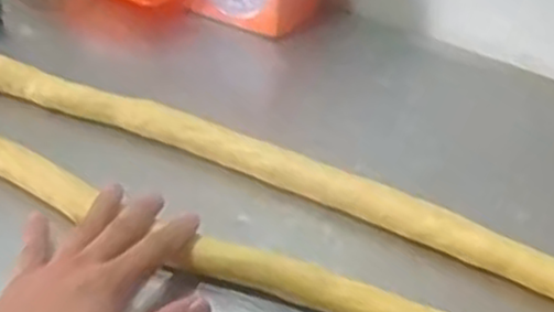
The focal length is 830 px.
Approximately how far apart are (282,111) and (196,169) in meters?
0.138

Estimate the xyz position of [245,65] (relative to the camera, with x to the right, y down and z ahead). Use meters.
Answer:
(-0.032, -0.093, 0.871)

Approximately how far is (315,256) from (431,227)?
0.298 feet

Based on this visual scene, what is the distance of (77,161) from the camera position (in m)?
0.754

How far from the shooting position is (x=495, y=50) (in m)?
0.844

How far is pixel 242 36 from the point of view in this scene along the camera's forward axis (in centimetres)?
89.3

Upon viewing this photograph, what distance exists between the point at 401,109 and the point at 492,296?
0.237 meters

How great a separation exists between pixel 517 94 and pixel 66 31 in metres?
0.479

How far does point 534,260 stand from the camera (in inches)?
23.30

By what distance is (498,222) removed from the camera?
0.676m

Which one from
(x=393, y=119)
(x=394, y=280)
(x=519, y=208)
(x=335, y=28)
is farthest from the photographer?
(x=335, y=28)

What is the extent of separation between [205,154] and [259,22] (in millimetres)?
219

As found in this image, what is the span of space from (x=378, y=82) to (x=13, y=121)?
0.337 m

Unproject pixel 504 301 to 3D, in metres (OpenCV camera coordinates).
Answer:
(0.167, 0.107, 0.597)

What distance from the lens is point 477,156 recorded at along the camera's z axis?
2.431ft

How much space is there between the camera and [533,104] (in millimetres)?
799

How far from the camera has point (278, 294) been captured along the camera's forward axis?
582mm

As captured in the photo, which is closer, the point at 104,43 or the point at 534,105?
the point at 534,105

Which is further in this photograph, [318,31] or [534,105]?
[318,31]

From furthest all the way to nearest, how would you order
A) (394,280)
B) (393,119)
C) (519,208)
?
(393,119)
(519,208)
(394,280)

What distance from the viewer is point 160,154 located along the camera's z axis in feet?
2.457

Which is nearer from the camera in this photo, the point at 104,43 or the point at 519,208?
the point at 519,208

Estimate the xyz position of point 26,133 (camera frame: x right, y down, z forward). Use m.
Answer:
(-0.221, -0.020, 0.779)
